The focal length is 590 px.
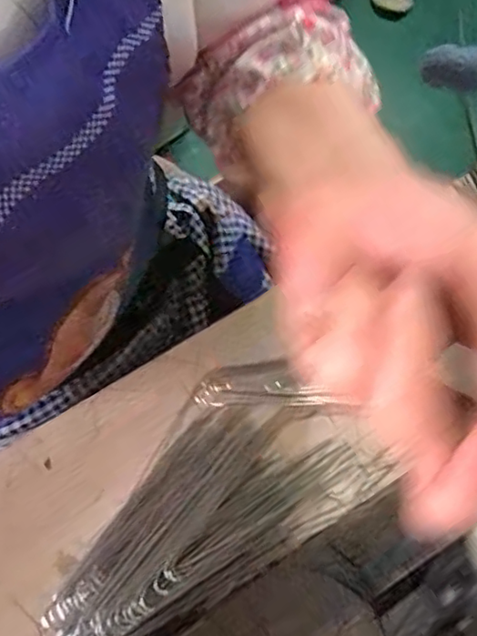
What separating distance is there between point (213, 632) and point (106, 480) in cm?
11.8

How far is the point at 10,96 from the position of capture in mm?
205

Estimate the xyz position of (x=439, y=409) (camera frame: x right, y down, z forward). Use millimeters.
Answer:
(60, 27, 171)

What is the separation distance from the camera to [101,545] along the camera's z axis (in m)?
0.391

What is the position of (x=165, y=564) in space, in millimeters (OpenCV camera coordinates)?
(-45, 156, 377)

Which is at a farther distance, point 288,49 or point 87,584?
point 87,584

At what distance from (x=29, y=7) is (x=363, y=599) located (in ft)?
1.135

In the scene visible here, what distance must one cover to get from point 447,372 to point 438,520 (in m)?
0.049

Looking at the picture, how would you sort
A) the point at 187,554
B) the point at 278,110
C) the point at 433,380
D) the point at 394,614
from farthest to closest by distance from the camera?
the point at 187,554
the point at 394,614
the point at 278,110
the point at 433,380

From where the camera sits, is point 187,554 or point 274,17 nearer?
point 274,17

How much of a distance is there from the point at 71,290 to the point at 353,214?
171 mm

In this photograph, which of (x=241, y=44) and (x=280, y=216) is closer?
(x=280, y=216)

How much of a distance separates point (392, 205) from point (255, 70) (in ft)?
0.424

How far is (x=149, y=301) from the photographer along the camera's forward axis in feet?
1.511

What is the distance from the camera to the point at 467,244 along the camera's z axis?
17.6 cm

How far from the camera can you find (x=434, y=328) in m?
0.172

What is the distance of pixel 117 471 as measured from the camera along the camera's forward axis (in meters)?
0.406

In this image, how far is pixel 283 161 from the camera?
0.238 m

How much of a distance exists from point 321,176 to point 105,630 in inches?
11.99

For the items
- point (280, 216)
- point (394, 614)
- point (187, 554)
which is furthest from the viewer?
point (187, 554)

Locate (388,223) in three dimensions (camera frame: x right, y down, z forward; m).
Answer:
(0.050, -0.032, 0.193)

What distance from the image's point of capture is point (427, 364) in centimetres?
17.1

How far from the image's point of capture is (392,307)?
17.4 centimetres
